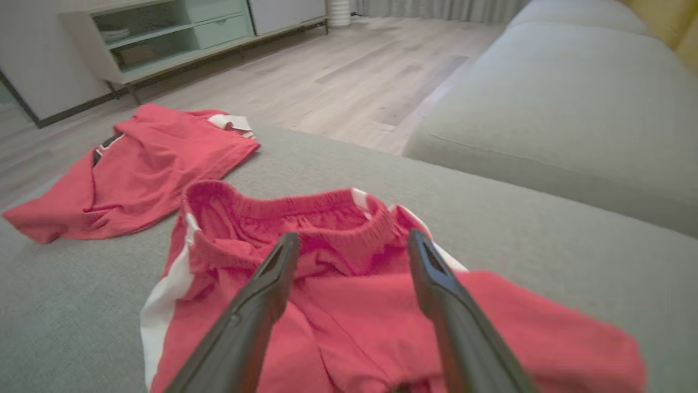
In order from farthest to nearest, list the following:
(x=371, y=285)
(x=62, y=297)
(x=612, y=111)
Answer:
(x=612, y=111)
(x=62, y=297)
(x=371, y=285)

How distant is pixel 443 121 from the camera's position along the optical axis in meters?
0.49

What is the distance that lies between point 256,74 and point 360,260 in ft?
6.88

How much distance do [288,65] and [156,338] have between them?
2167 millimetres

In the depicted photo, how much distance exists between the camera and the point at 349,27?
9.366 ft

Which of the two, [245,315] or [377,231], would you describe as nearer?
[245,315]

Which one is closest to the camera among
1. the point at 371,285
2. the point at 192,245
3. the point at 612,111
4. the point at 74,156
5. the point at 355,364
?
the point at 355,364

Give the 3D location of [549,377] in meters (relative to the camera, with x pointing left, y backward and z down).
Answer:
(-0.084, -0.109, 0.067)

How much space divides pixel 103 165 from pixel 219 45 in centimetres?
201.6

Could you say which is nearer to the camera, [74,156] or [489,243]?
[489,243]

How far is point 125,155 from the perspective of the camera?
1.005 ft

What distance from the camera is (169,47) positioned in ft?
5.69

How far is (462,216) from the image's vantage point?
0.855 ft

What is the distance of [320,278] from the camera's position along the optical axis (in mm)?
183

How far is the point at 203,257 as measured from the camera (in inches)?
7.18

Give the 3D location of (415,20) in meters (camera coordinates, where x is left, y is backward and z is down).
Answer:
(-0.737, -2.949, -2.215)

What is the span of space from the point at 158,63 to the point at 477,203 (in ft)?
6.94

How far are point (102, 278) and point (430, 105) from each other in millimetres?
1405

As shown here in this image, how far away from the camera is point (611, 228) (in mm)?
250

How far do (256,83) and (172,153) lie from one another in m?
1.70

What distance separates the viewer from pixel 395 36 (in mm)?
2450

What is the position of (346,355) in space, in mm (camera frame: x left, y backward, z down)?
(2, -138, 71)

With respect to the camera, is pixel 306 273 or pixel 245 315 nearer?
pixel 245 315
